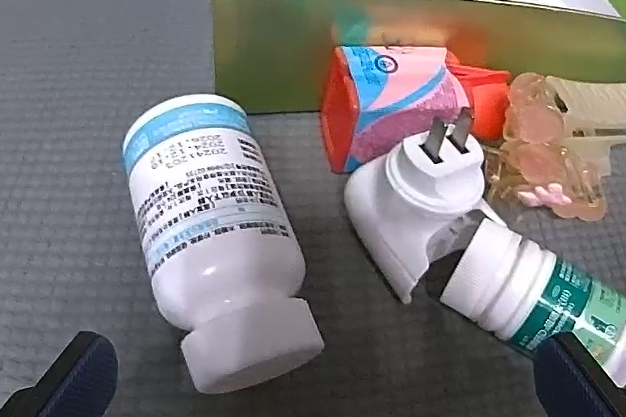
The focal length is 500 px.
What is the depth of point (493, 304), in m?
0.166
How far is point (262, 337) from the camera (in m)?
0.137
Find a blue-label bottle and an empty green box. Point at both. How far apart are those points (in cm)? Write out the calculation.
Blue-label bottle: pixel (215, 233), depth ≈ 14.4 cm
Empty green box: pixel (437, 34), depth ≈ 20.8 cm
Difference across the image ≈ 11.5 cm
Depth difference = 20.8 - 14.4 = 6.4 cm
Total distance = √(difference across the image² + depth difference²) = √(11.5² + 6.4²) = 13.2 cm
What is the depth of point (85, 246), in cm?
18.0
